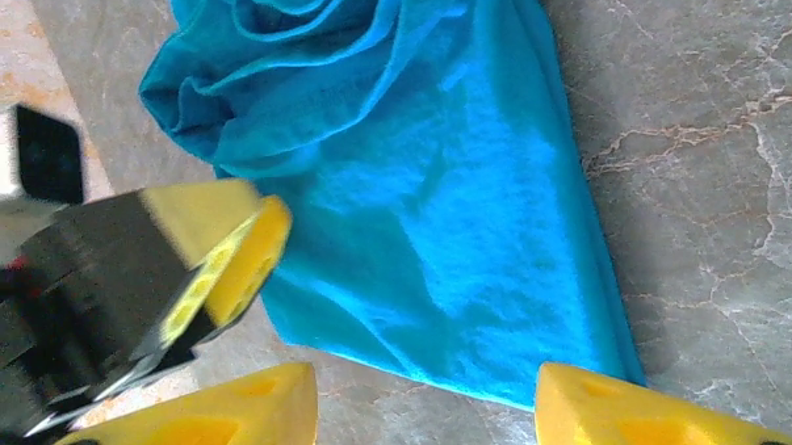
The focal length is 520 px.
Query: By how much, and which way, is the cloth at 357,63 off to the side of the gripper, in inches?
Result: 1 to the left
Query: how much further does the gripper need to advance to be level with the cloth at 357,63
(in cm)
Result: 12
